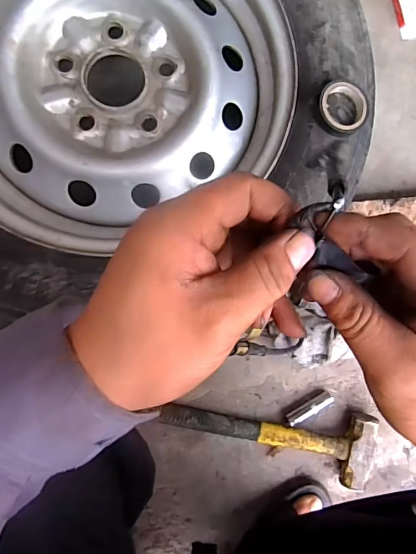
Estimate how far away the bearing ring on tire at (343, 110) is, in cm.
46.7
